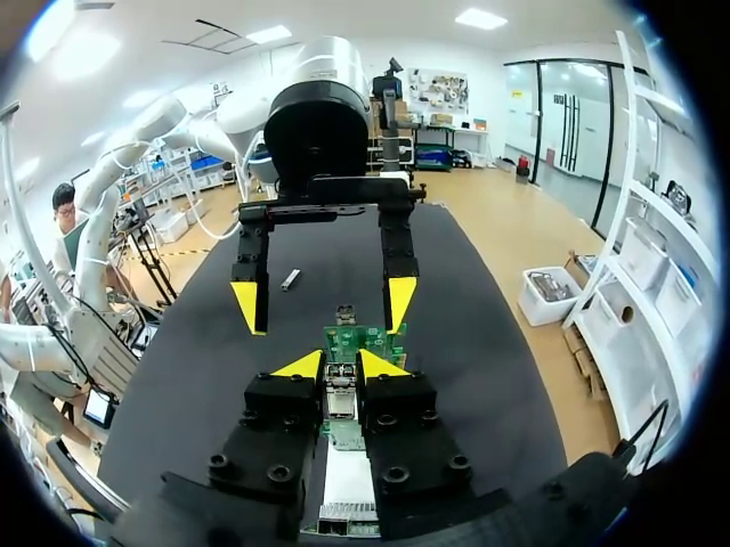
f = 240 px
deeper of the spot at (436, 194) and the spot at (185, 325):
The spot at (436, 194)
front-most of the spot at (228, 302), the spot at (395, 163):
The spot at (228, 302)
further back: the spot at (358, 291) or the spot at (487, 212):
The spot at (487, 212)
camera depth of the spot at (359, 116):
13 centimeters
spatial distance the spot at (395, 163) to the spot at (228, 302):
218 centimeters
distance between the spot at (487, 212) and the spot at (185, 325):
266 centimeters
